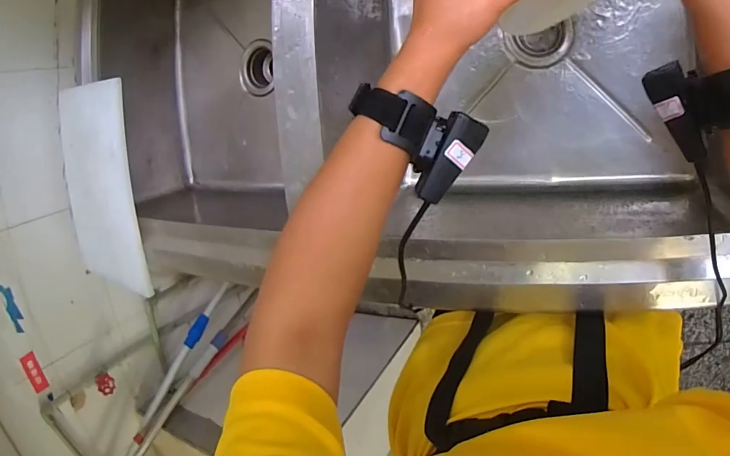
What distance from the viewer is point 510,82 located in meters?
0.625

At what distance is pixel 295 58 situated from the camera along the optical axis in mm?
513

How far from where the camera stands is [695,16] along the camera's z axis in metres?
0.185

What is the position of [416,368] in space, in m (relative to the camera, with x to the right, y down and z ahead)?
(0.056, 0.176, 0.534)

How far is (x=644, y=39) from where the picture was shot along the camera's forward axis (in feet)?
1.680

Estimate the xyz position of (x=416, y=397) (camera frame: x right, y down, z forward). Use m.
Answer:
(0.050, 0.198, 0.490)

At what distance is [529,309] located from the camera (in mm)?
490

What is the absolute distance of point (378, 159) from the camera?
0.278 metres

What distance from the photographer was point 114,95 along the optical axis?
2.150 feet

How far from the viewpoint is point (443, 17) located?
0.880ft

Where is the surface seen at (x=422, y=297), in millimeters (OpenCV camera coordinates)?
(66, 83, 523)

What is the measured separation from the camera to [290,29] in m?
0.506
